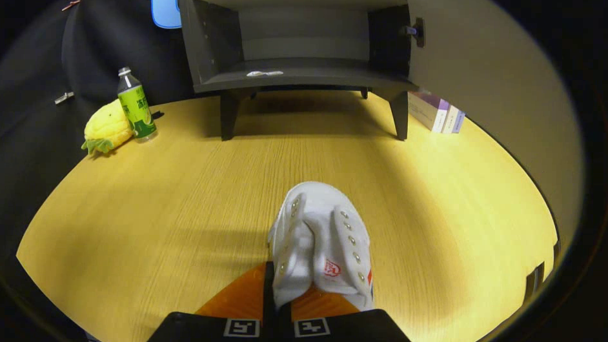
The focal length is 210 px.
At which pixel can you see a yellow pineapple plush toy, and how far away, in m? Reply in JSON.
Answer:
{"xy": [106, 127], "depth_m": 0.311}

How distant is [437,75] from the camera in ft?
0.687

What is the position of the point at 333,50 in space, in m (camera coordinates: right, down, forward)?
(0.089, -0.370, 0.477)

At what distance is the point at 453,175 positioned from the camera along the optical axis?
0.293 metres

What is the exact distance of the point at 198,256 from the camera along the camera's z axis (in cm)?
18.0

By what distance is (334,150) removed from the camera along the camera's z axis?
339 millimetres

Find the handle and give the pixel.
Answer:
(414, 30)

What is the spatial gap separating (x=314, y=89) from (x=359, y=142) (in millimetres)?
349

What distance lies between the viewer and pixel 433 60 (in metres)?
0.204

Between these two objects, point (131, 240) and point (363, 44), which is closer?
point (131, 240)

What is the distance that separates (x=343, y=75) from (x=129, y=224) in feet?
1.241

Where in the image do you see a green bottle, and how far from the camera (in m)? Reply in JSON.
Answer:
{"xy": [137, 104], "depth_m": 0.317}

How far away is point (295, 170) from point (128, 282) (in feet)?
0.900

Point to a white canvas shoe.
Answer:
[322, 238]

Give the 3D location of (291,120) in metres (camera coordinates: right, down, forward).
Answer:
(-0.024, -0.121, 0.428)

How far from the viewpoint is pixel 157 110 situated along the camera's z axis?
0.546m

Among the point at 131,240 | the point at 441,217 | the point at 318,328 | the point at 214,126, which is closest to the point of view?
the point at 318,328

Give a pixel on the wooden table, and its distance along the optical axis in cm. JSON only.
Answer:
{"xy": [170, 206], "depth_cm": 23.2}

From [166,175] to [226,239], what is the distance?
17.4 cm

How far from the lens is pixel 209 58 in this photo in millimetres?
287

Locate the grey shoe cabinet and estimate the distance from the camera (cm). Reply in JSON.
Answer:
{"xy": [299, 32], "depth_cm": 43.6}

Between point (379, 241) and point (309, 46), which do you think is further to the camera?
point (309, 46)

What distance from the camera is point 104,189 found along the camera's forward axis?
248 mm
